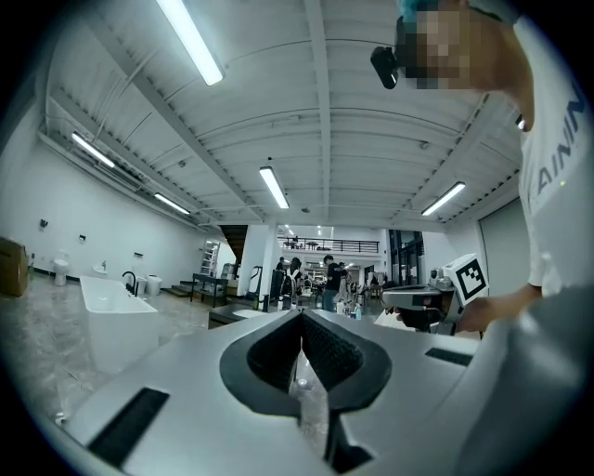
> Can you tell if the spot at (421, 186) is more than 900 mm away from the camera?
Yes.
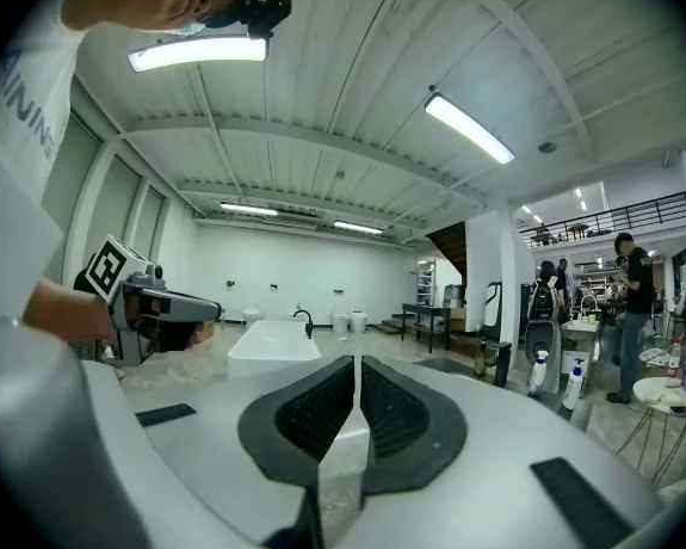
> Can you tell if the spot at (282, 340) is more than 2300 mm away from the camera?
No.
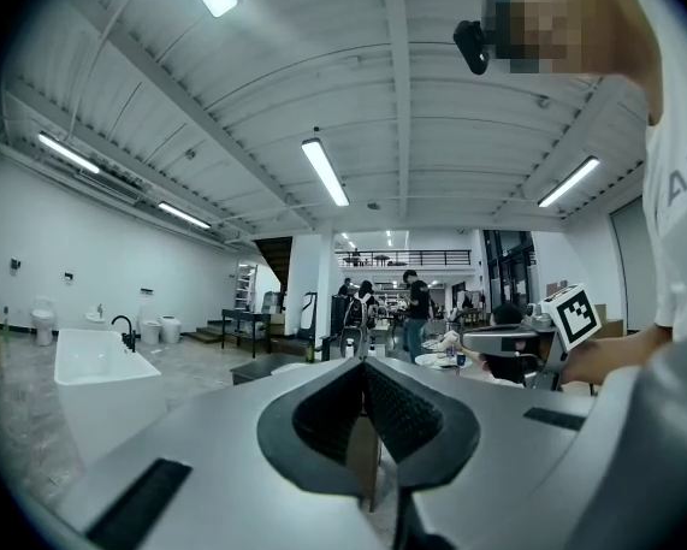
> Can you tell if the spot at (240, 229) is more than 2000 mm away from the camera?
Yes.
